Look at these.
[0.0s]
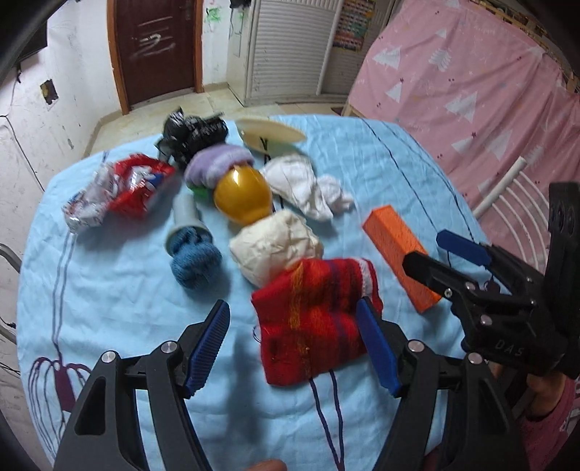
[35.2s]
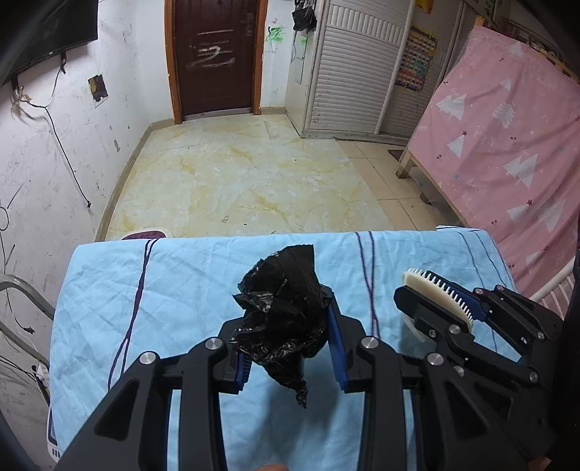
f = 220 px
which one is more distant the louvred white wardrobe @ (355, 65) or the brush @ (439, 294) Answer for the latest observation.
the louvred white wardrobe
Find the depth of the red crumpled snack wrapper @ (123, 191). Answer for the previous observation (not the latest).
14 centimetres
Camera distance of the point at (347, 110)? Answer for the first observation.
152 centimetres
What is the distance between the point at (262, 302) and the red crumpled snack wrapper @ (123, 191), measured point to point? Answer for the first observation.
14 centimetres
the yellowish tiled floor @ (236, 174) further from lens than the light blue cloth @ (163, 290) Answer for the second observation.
yep
